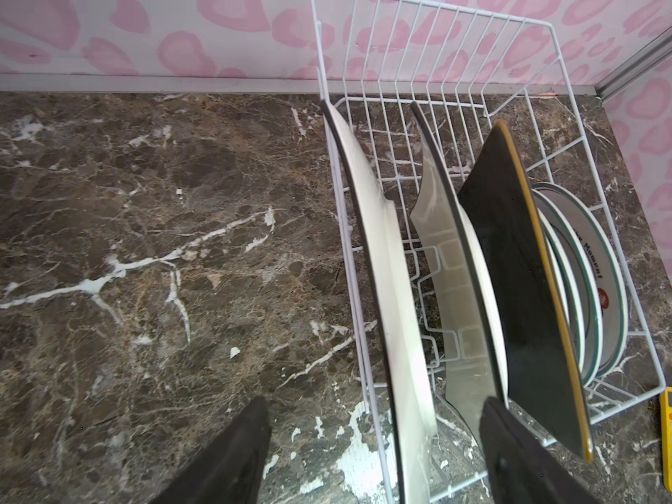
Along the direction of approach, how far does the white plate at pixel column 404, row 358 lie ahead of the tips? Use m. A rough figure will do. 0.03 metres.
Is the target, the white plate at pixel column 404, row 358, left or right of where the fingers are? Right.
